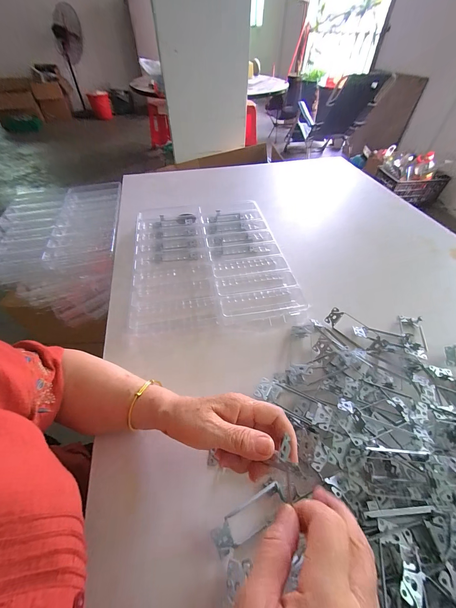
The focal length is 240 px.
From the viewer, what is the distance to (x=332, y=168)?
3.008 feet

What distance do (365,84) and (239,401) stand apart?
7.502ft

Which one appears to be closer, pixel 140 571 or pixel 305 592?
pixel 305 592

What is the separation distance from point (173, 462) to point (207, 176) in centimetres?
90.6

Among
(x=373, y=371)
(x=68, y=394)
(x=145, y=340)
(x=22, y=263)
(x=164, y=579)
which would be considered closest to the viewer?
(x=164, y=579)

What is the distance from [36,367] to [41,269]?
425 mm

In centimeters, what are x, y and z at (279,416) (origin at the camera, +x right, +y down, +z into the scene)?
(5.4, 11.9, 25.8)

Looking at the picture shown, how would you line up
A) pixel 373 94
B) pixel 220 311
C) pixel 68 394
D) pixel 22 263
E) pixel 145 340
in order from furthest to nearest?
pixel 373 94 > pixel 22 263 > pixel 220 311 > pixel 145 340 > pixel 68 394

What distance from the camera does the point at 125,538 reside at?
0.917 ft

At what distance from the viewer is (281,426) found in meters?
0.254

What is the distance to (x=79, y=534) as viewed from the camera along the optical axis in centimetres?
21.3

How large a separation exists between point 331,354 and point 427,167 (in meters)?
2.067

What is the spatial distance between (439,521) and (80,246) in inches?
32.53

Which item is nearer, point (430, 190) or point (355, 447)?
point (355, 447)

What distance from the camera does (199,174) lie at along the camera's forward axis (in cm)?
92.6

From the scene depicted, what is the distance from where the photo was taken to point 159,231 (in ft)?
2.169

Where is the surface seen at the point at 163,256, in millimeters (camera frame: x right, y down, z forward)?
(-158, -117, 596)

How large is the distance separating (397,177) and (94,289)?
7.341 ft

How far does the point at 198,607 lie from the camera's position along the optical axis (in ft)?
0.797

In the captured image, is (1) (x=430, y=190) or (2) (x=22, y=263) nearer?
(2) (x=22, y=263)

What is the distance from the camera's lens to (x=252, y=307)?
493mm

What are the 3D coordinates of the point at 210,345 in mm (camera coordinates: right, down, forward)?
(-32, 76, 440)

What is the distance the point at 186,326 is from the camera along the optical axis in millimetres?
466
